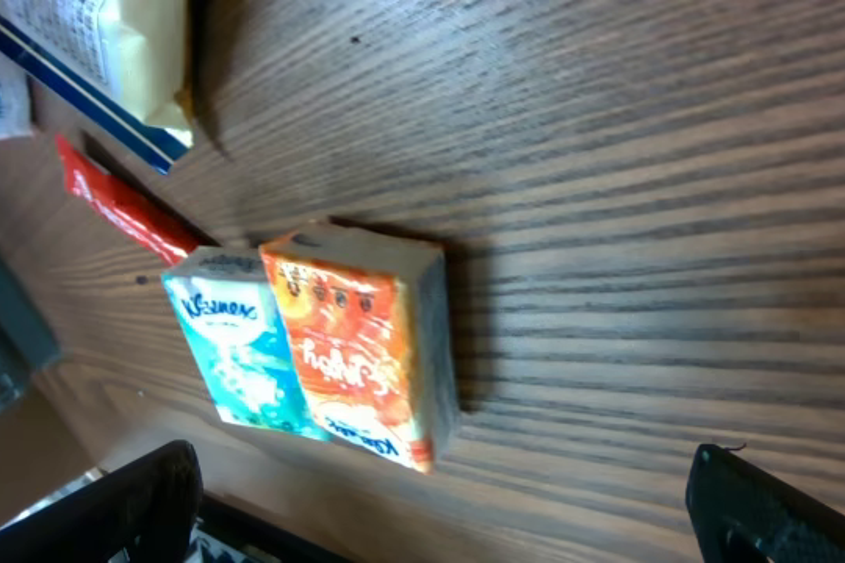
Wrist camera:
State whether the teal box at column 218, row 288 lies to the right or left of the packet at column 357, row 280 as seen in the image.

left

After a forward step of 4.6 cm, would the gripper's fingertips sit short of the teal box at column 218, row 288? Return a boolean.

true

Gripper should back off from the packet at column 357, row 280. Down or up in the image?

down

